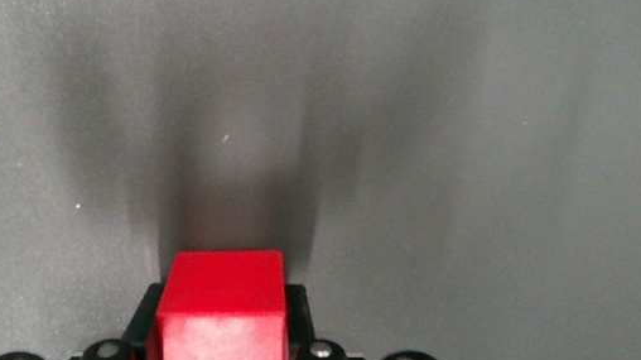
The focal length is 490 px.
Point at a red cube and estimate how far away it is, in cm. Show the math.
Location: (223, 303)
Edges: (161, 335), (286, 333)
Size in the image = sqrt((286 - 161)**2 + (335 - 333)**2) = 125 px
Actual size ~ 3.3 cm
Distance = focal length * actual size / size in the image = 490 * 3.3 / 125 = 12.9 cm
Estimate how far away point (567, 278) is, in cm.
18.6
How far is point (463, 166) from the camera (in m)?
0.167
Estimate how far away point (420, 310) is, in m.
0.180
